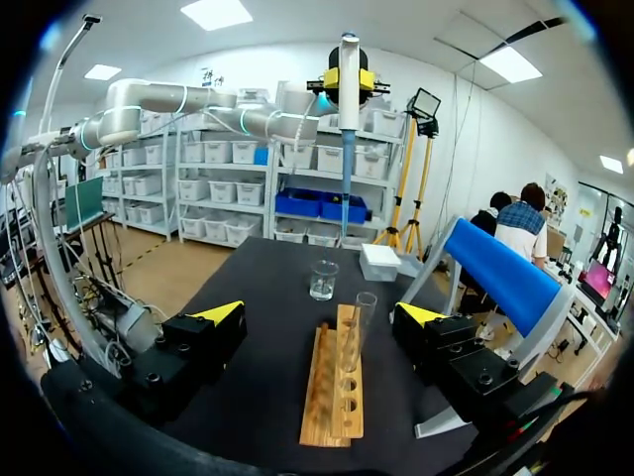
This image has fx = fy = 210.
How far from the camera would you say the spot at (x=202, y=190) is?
81.2 inches.

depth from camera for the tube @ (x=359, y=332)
8.2 inches.

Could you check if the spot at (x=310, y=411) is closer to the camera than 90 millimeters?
Nope.

